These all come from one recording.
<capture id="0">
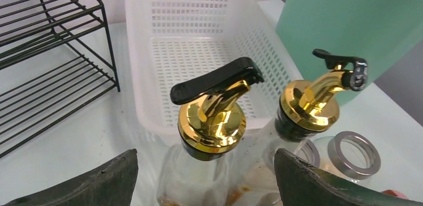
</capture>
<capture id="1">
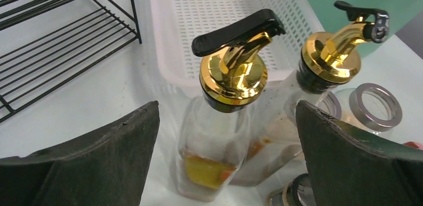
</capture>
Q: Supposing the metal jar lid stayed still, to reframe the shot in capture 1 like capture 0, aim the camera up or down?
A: Up.
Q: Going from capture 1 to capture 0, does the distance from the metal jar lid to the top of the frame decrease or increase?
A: Increase.
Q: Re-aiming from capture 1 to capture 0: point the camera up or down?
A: Up.
